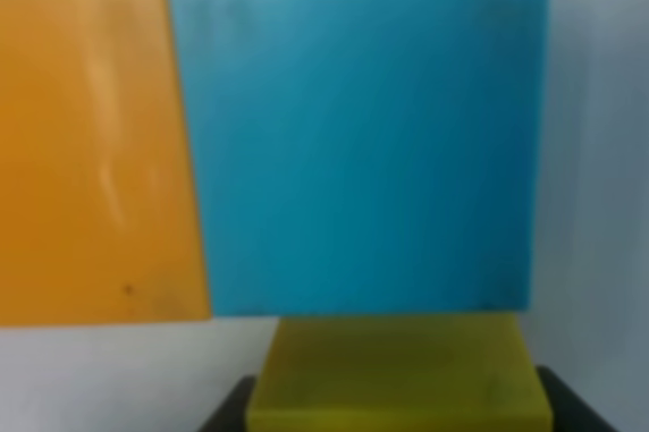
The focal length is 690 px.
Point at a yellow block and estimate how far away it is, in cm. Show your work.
Pixel: (397, 413)
Opposite edges: (247, 409), (549, 409)
Size in the image = 549 - 247 = 302 px
True size ≈ 4.3 cm
Depth = focal length * true size / size in the image = 690 * 4.3 / 302 = 9.8 cm
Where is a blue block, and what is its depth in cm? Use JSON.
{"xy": [363, 141], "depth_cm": 8.1}
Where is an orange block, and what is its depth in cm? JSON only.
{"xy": [98, 152], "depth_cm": 8.3}
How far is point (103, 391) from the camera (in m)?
0.150
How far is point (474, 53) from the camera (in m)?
0.077
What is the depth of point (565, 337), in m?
0.147
